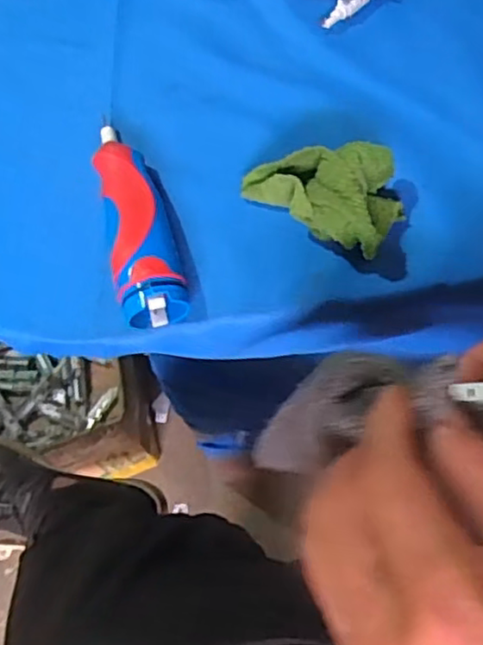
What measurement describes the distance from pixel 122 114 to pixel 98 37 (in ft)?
0.268

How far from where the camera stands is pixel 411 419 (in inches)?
8.90

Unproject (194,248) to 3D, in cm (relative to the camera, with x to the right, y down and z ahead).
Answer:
(-2.5, -4.8, 38.1)

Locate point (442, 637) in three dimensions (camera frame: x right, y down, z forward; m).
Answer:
(0.057, 0.084, 0.178)

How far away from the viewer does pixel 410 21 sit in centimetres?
45.7

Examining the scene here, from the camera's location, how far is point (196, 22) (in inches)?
18.64

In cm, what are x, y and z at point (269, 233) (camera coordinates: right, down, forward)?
(1.9, -5.7, 38.2)

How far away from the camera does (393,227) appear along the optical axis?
1.209ft

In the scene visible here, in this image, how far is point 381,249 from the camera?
36.2 cm

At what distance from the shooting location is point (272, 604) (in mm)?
344

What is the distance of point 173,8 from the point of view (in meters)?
0.486

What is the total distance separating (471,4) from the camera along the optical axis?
18.05 inches

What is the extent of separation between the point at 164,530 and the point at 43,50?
0.347 metres

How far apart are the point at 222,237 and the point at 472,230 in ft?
0.506

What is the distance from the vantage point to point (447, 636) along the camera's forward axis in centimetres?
17.7

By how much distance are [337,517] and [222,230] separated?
0.212 meters

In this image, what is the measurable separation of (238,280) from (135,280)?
58mm

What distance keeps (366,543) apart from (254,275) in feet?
0.621
